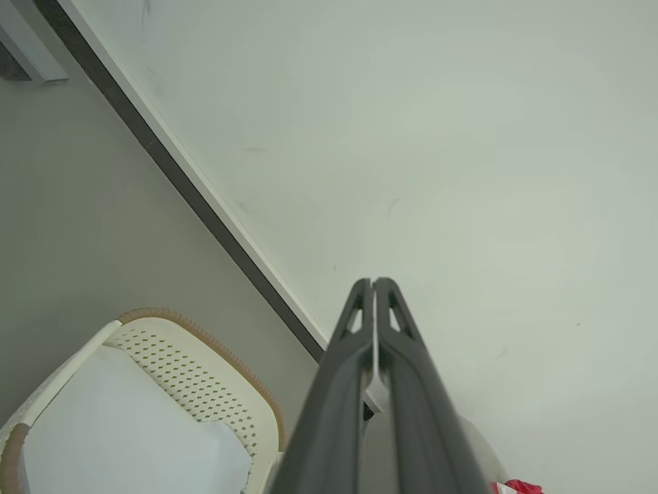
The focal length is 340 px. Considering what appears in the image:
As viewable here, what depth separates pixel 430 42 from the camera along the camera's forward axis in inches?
19.01

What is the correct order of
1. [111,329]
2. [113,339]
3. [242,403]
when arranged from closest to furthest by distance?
[111,329], [113,339], [242,403]

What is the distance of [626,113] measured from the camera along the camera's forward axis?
0.453 metres

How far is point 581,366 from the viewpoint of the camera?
67.8 cm

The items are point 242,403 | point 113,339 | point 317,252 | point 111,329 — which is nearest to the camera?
point 111,329

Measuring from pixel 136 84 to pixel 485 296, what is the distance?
76.5 cm

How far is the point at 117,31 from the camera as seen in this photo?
591mm

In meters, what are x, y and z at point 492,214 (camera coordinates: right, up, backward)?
(0.293, 0.059, -0.577)

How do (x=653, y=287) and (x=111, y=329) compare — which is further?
(x=653, y=287)

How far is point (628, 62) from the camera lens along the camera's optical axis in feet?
1.394

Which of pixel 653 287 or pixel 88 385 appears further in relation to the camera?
pixel 653 287

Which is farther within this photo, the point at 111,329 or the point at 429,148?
the point at 429,148

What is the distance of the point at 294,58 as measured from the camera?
1.777 feet

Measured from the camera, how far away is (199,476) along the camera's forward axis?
458 mm

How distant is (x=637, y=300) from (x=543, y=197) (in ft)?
0.994

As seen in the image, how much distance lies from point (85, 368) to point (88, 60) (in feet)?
1.727

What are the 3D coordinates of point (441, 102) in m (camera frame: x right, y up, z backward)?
(0.176, 0.227, -0.516)

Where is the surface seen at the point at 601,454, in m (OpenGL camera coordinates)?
(0.740, -0.567, -0.791)

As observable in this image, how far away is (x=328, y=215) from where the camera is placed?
25.97 inches

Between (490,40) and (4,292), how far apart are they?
2.340ft

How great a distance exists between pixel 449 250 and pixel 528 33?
0.361 meters

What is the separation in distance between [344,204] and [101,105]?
1.526ft

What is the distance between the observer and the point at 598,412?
2.383 feet
